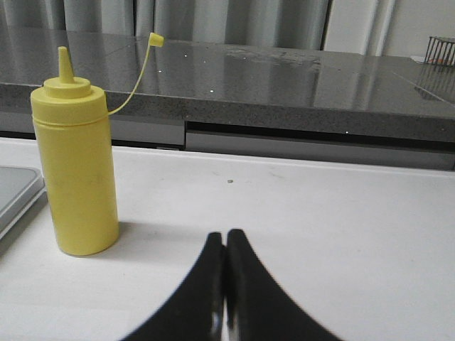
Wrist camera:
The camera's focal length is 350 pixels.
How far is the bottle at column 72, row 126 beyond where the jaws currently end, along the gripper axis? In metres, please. 0.188 m
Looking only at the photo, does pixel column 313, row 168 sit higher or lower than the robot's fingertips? higher
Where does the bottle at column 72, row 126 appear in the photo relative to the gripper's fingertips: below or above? above
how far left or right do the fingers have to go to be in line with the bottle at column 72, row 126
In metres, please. 0.133 m to the left
